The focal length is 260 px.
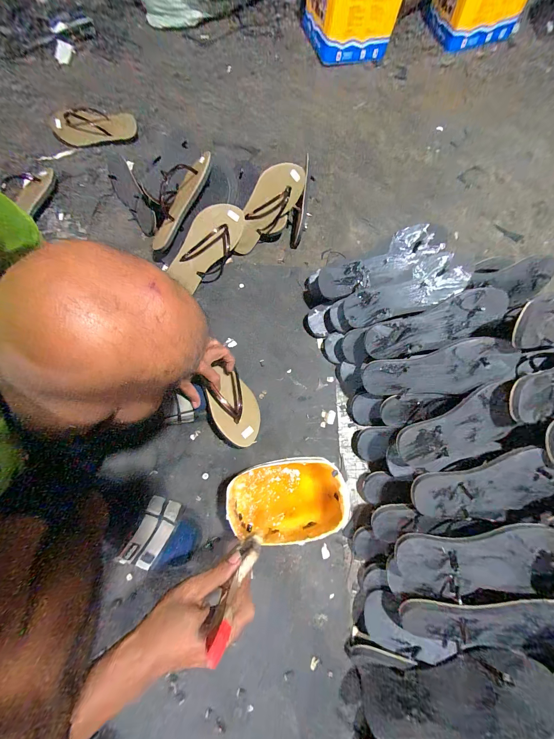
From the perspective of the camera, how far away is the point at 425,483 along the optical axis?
417mm

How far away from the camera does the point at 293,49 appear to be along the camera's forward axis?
90.9 centimetres

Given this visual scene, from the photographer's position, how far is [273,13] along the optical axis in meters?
0.929

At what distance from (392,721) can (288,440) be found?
0.407m

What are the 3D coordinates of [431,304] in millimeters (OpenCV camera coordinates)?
(288, -121, 490)

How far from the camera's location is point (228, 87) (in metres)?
0.919

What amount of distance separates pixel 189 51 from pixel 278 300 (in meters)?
1.010

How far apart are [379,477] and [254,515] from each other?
243 mm

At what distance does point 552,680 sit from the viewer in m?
0.336

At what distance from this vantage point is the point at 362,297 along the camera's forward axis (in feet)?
1.733

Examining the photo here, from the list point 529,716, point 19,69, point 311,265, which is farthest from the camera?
point 19,69

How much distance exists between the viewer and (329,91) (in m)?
0.962

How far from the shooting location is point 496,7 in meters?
0.954

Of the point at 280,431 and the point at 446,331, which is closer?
the point at 446,331

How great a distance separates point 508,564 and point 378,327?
1.318 ft

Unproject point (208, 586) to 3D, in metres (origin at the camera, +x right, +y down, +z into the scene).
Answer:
(-0.081, 0.257, 0.311)

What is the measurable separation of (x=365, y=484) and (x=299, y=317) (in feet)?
1.291

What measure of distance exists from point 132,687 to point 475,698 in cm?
43.3

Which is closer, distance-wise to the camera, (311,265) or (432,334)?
(432,334)

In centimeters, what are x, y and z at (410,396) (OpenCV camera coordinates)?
(25.0, 5.0, 49.4)

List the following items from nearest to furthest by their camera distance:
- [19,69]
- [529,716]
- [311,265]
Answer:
[529,716]
[311,265]
[19,69]

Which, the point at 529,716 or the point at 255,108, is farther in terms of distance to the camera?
the point at 255,108

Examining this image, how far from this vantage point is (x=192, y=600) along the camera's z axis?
0.299m
